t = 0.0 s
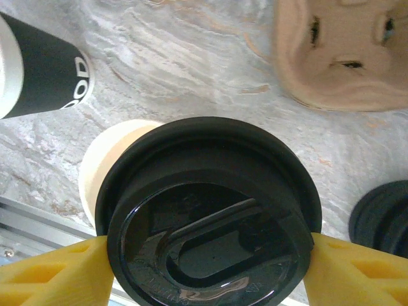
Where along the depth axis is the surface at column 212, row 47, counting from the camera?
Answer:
about 22.6 centimeters
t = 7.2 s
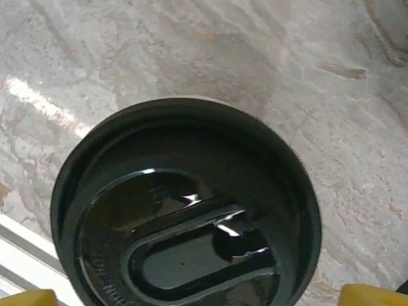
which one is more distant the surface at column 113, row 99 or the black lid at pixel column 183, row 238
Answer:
the surface at column 113, row 99
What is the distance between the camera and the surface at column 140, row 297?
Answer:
about 11.7 centimeters
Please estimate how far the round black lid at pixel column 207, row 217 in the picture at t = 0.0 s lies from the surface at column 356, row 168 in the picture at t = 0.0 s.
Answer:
about 19.4 centimeters
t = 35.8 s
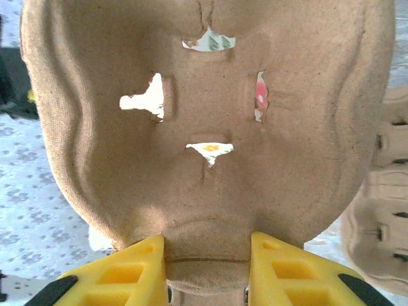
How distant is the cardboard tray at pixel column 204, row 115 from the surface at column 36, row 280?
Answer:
about 51.7 centimeters
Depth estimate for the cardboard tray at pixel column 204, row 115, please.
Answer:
about 11.4 centimeters
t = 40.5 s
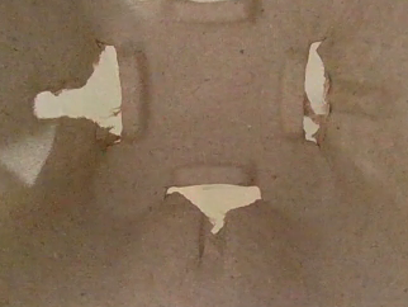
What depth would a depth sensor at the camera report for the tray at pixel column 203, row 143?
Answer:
about 11.6 centimeters
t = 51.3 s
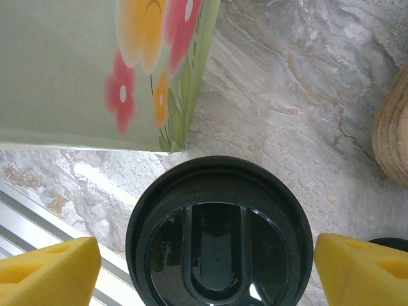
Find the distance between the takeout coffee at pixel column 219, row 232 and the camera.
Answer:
about 10.3 centimeters
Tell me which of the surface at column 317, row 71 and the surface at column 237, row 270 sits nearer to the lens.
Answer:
the surface at column 237, row 270
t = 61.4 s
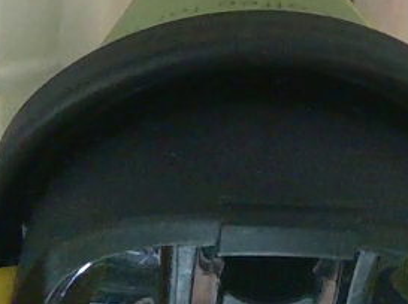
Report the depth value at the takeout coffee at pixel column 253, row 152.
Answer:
about 7.1 centimeters
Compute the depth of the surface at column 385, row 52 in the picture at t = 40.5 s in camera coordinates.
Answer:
about 9.3 centimeters
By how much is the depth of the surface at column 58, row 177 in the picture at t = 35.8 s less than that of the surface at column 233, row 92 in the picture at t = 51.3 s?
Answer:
14.6 centimeters
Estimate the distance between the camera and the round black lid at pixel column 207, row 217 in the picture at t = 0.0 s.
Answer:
about 8.0 centimeters
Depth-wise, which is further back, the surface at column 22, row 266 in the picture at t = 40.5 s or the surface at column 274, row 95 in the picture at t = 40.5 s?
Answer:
the surface at column 274, row 95 in the picture at t = 40.5 s
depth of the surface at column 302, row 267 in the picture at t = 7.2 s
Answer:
about 11.8 centimeters
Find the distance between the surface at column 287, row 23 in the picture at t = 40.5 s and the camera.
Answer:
about 11.0 centimeters
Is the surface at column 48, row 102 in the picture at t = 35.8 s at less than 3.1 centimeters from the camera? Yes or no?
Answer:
no
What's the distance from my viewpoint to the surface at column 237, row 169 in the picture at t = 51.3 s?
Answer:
about 11.3 centimeters
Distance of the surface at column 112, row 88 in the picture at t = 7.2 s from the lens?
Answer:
about 22.8 centimeters
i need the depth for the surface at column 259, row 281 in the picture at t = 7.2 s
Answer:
about 11.1 centimeters
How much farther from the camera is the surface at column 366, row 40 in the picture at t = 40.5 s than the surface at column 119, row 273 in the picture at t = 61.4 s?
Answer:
2.2 centimeters
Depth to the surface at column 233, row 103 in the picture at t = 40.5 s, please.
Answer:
about 11.5 centimeters
